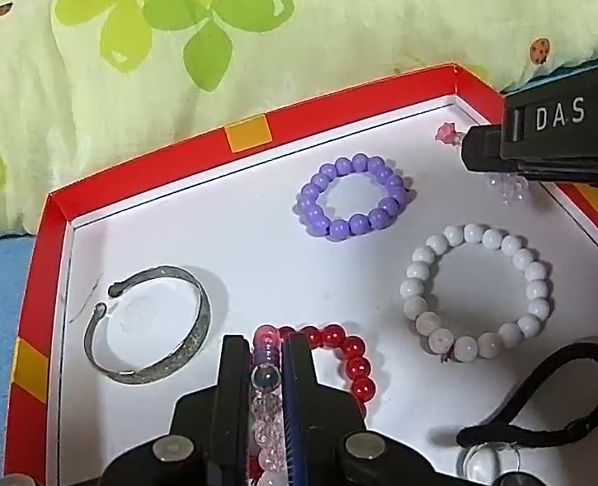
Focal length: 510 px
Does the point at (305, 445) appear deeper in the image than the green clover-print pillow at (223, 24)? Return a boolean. False
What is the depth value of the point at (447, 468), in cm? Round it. 16 centimetres.
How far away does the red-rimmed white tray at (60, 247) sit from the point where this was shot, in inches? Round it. 10 inches.
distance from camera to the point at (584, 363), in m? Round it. 0.17 metres.
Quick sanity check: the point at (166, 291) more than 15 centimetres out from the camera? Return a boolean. True
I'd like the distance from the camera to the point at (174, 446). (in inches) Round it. 3 inches.
